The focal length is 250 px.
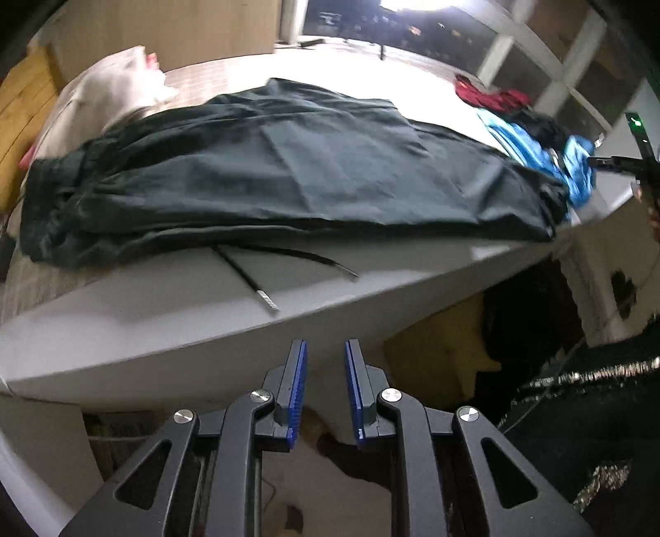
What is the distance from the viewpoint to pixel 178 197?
0.17 m

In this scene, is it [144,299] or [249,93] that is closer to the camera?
[144,299]

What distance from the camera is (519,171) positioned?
33.9cm

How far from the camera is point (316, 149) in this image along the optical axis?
23.3cm

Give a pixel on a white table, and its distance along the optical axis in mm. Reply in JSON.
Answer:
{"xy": [165, 322], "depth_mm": 154}

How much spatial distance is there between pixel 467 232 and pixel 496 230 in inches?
2.16

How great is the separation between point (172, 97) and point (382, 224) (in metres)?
0.39

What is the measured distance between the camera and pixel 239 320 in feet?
0.54

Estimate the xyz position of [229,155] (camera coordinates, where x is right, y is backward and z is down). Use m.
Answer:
(-0.093, -0.207, -0.116)

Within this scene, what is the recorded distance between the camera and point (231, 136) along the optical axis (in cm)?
22.1

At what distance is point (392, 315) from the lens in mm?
253

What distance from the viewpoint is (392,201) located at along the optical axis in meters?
0.23

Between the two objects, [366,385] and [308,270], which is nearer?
[366,385]

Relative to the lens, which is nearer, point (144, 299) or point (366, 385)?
point (366, 385)

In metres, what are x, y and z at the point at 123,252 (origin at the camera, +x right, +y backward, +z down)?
(-0.168, -0.159, -0.022)

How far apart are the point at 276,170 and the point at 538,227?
36.9 cm

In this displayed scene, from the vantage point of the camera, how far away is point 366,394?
0.08 m

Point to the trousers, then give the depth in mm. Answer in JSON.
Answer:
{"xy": [289, 165], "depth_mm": 216}

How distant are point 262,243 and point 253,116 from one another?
16.9 centimetres
